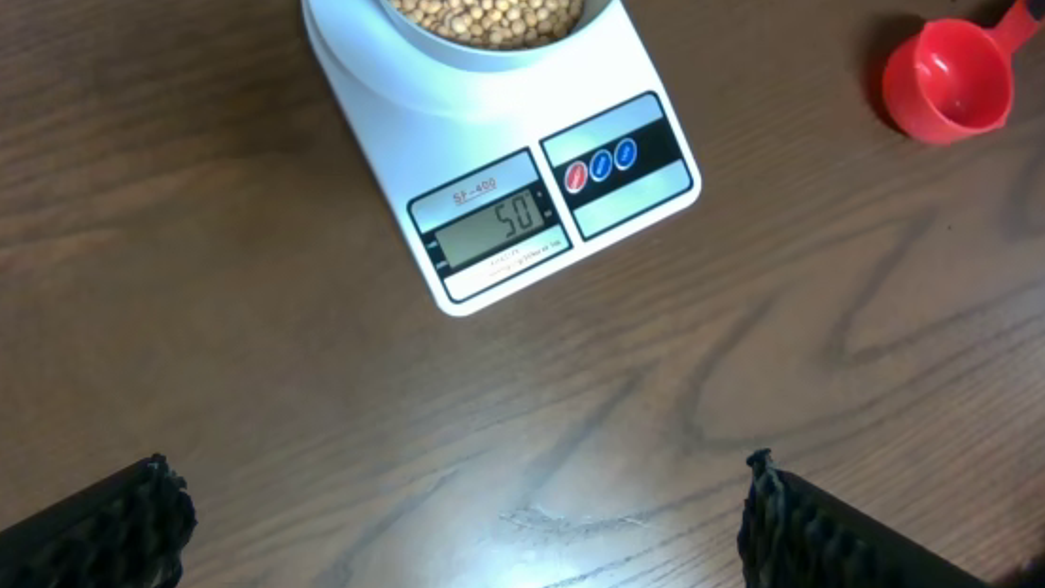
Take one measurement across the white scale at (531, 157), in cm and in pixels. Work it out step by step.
Real span ≈ 15.0 cm
Opposite edges: (361, 144), (626, 15)
Apparent span = sqrt((626 - 361)^2 + (144 - 15)^2) = 295 px
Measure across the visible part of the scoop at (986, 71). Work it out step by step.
Real span ≈ 5.6 cm
Opposite edges: (966, 21), (1006, 117)
Apparent span = sqrt((1006 - 966)^2 + (117 - 21)^2) = 104 px
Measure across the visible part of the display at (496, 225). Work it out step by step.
Real span ≈ 5.2 cm
Opposite edges: (443, 249), (538, 207)
Apparent span = sqrt((538 - 443)^2 + (249 - 207)^2) = 104 px
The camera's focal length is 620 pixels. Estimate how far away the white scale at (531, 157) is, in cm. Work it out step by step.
Distance = focal length * real span / apparent span = 620 * 15.0 / 295 = 31.5 cm
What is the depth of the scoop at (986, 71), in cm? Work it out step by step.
Distance = focal length * real span / apparent span = 620 * 5.6 / 104 = 33.4 cm
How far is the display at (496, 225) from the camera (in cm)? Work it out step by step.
Distance = focal length * real span / apparent span = 620 * 5.2 / 104 = 31.0 cm
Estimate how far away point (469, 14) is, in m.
0.27
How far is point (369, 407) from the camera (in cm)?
30.8
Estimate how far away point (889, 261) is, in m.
0.35
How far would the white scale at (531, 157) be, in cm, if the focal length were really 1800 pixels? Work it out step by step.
Distance = focal length * real span / apparent span = 1800 * 15.0 / 295 = 91.5 cm
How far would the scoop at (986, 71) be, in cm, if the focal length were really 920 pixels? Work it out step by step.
Distance = focal length * real span / apparent span = 920 * 5.6 / 104 = 49.5 cm
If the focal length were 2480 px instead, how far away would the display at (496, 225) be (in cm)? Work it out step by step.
Distance = focal length * real span / apparent span = 2480 * 5.2 / 104 = 124.0 cm
